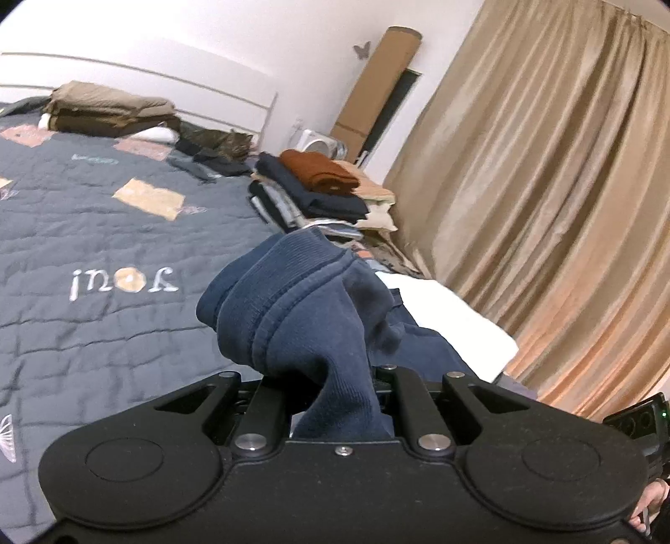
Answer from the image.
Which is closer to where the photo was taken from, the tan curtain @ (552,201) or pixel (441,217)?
the tan curtain @ (552,201)
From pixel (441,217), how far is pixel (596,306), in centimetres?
The distance is about 92.7 cm.
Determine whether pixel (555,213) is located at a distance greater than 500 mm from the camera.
yes
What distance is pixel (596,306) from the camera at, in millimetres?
About 1026 mm.
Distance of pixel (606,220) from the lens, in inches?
Roughly 39.3 in from the viewpoint.
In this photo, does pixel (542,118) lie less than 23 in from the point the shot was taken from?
no
